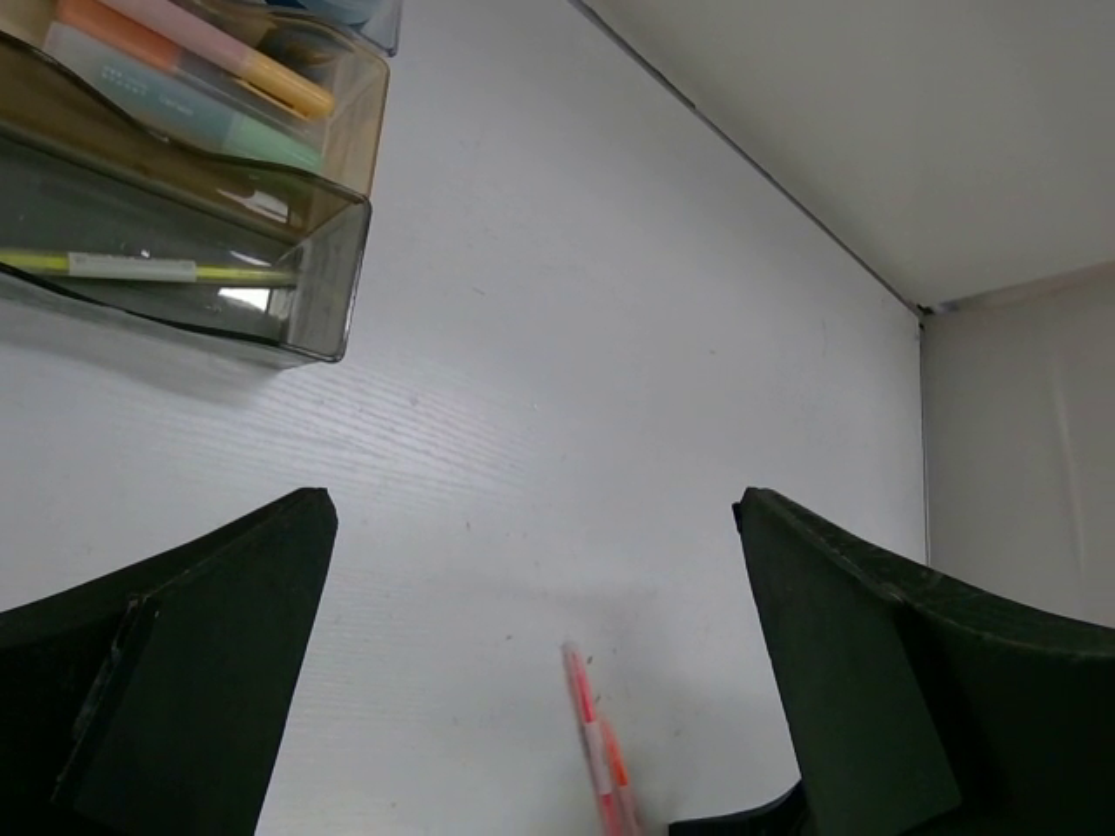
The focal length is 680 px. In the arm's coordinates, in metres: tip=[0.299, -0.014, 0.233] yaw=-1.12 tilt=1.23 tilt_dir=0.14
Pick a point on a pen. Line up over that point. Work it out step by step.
Pen: pixel (253, 65)
Spot straight below the gripper: (232, 546)
Error right in the image: about -0.025 m (as if seen from straight overhead; perspective puts the point's pixel right of the landing spot)
Error up in the image: about 0.220 m
Image right, in the arm's axes = (cos(yaw), sin(yaw)) = (cos(-1.12), sin(-1.12)) = (0.436, -0.900)
Image up, in the arm's axes = (-sin(yaw), cos(yaw)) = (0.900, 0.436)
Move = error right * image right + error up * image up = -0.025 * (0.436, -0.900) + 0.220 * (0.900, 0.436) = (0.187, 0.118) m
Goal = tip + move = (0.299, -0.014) + (0.187, 0.118) = (0.486, 0.104) m
Length of the move = sqrt(0.187^2 + 0.118^2) = 0.221 m
Lined up to begin with (within 0.02 m)? 0.221 >= 0.02, so no
